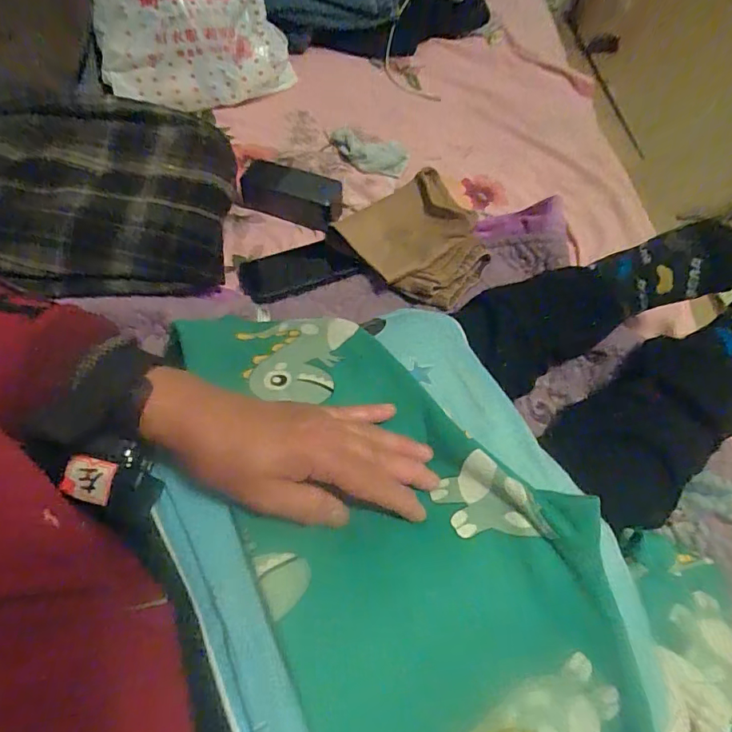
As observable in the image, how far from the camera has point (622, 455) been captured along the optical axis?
0.454m

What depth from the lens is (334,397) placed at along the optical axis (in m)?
0.340

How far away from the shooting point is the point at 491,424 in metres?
0.350

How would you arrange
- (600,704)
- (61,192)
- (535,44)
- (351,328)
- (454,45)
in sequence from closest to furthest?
1. (600,704)
2. (351,328)
3. (61,192)
4. (454,45)
5. (535,44)

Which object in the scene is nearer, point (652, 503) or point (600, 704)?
point (600, 704)

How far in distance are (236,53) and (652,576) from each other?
85.5 centimetres

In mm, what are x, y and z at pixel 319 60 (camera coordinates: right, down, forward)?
(-80, -525, 835)

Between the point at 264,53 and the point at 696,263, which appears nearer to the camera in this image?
the point at 696,263

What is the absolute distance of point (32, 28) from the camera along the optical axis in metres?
0.771

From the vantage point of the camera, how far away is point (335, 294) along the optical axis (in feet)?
1.900

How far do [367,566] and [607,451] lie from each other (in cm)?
28.9

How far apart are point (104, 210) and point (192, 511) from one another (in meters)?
0.358

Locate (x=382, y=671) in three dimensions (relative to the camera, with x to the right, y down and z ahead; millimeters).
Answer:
(9, 164, 260)

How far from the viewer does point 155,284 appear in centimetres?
52.1

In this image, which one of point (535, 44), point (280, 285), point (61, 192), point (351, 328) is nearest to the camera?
point (351, 328)

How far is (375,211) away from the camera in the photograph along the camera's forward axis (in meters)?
0.642

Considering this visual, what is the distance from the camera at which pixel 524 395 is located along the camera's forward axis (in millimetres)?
508

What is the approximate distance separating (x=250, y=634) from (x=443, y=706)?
0.360 ft

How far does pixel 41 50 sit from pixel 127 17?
0.526ft

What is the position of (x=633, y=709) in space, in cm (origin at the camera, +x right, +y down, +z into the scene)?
(15.6, 20.1, 28.4)

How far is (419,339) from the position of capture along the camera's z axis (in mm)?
403

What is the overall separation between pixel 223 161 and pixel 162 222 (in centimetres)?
11.2

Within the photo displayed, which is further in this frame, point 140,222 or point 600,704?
point 140,222
